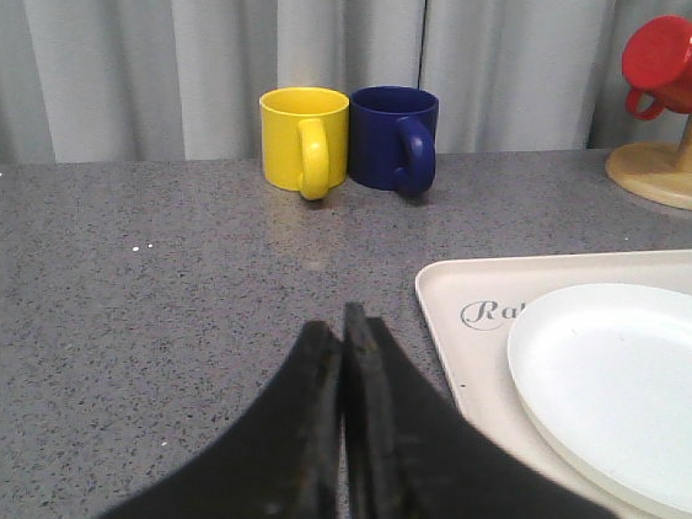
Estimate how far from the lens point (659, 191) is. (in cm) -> That's 58.4 cm.
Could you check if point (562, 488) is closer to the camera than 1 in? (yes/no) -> no
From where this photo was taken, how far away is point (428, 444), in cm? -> Depth: 7.4 cm.
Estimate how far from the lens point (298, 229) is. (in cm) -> Maybe 53.1 cm.
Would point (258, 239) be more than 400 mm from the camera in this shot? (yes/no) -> yes
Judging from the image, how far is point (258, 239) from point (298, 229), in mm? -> Somewhere around 37 mm.
